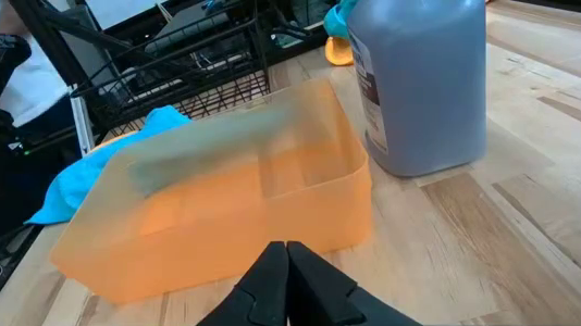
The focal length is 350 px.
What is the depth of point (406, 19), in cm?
23.2
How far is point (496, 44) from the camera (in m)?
0.43
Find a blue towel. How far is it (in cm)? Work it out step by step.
Pixel: (73, 183)
Endpoints: (31, 223), (173, 107)
Apparent span = √((173 − 31)² + (223 − 107)²) = 183 px
Real span ≈ 25.1 cm
Depth = focal length × real span / apparent span = 350 × 25.1 / 183 = 48.0 cm
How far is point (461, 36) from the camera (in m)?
0.23
